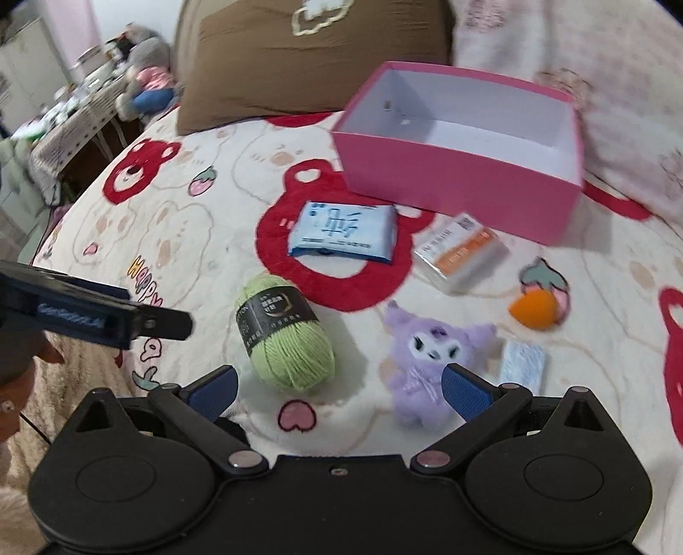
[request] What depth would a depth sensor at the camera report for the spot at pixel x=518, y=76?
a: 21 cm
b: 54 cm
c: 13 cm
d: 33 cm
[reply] d
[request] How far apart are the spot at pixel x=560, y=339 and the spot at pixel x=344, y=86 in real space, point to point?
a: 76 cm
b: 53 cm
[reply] b
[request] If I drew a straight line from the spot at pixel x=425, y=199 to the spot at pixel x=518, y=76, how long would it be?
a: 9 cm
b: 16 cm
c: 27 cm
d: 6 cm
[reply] c
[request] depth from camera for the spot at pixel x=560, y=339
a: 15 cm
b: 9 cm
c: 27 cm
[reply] c
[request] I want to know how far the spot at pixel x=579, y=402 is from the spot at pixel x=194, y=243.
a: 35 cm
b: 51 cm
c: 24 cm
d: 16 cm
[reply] b
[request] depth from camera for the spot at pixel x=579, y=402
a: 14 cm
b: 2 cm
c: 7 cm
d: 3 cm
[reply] c
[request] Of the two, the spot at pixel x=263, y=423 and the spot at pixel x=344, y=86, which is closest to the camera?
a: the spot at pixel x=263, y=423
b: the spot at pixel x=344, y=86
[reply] a
